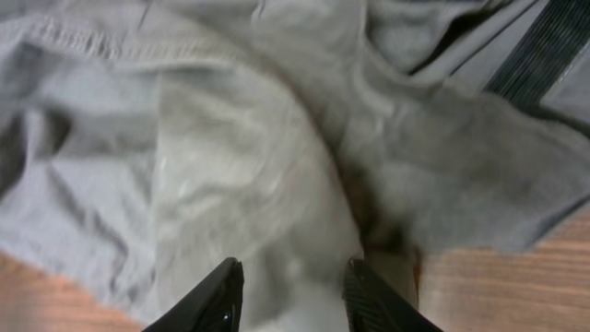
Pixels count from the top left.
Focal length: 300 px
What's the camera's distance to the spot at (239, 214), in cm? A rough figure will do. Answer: 15 centimetres
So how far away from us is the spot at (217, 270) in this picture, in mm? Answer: 81 millimetres
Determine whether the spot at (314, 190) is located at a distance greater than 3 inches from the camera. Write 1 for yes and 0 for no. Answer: 1
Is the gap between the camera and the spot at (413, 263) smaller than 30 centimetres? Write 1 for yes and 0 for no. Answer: 1
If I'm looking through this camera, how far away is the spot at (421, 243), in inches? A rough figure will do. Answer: 7 inches
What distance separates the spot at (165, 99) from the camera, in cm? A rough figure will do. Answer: 17 centimetres
